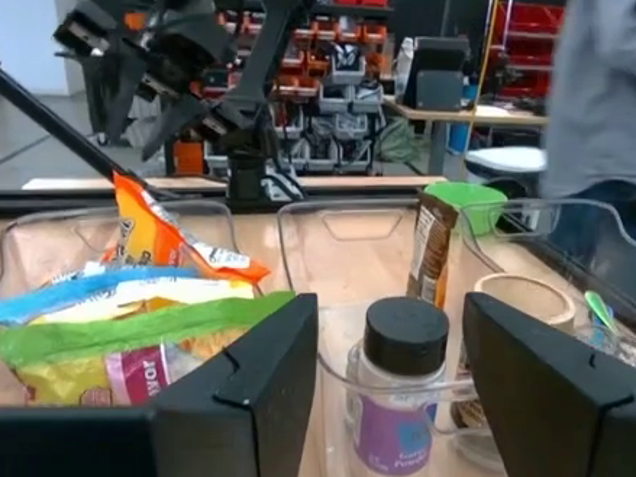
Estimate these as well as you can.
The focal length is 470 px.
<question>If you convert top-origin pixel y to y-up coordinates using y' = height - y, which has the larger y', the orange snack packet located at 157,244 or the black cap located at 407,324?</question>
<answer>the orange snack packet</answer>
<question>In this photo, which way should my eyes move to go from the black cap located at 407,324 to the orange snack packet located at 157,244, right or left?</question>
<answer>left</answer>
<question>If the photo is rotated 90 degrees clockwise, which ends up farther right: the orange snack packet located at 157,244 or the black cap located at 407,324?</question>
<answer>the orange snack packet</answer>
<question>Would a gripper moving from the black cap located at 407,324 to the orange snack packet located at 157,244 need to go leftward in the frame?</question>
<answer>yes</answer>
